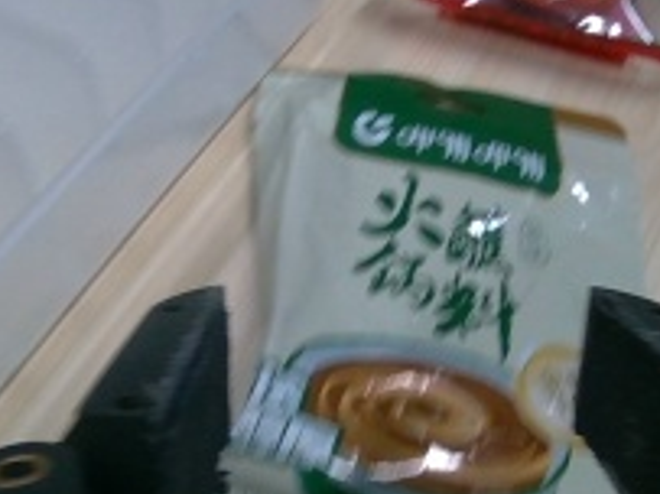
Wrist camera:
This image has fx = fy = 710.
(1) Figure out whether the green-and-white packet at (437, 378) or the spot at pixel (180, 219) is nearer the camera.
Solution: The green-and-white packet at (437, 378), by the look of it.
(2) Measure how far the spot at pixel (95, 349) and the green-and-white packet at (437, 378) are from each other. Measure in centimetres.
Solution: The distance is about 8.9 centimetres.
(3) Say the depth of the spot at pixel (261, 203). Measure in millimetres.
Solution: The spot at pixel (261, 203) sits about 212 millimetres away.
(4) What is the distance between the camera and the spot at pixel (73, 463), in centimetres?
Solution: Roughly 6.7 centimetres from the viewpoint.
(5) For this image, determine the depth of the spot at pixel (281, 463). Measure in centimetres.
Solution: Depth: 14.9 centimetres.
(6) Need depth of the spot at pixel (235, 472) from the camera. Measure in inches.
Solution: Its depth is about 5.9 inches.
